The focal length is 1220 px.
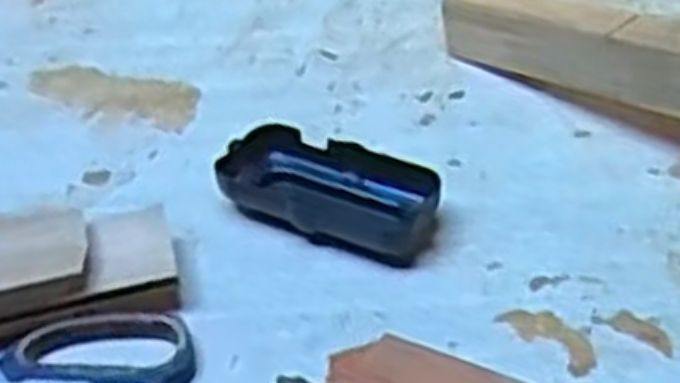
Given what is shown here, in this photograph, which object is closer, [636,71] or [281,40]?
[636,71]

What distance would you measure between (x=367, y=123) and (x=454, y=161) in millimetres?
58

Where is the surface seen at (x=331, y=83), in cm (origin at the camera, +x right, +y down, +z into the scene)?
(-0.5, -6.3, 70.5)

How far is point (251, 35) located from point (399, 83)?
0.351 feet

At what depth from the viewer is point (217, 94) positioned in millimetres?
702

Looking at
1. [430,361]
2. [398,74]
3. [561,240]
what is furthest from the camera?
[398,74]

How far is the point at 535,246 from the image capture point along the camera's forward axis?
587 mm

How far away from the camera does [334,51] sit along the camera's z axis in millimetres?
732

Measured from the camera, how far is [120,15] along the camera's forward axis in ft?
2.54

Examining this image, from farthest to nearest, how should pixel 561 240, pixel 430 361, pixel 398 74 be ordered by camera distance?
pixel 398 74 > pixel 561 240 > pixel 430 361

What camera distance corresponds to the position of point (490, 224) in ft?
1.97

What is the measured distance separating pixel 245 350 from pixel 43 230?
0.11 m

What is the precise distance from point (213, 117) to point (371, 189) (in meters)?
0.13

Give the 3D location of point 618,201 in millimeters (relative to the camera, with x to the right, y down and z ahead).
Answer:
(138, 5, 608)

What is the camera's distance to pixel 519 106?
680mm

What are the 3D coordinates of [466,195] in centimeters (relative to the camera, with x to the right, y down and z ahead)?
(6.4, 0.2, 62.0)

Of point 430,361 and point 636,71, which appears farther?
point 636,71

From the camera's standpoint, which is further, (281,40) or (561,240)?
(281,40)

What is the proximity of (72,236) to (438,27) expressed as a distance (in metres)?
0.28

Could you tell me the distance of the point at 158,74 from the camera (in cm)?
72.1

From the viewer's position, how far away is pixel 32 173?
2.136ft

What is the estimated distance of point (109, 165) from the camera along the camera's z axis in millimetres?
655

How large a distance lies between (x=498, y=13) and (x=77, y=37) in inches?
10.52
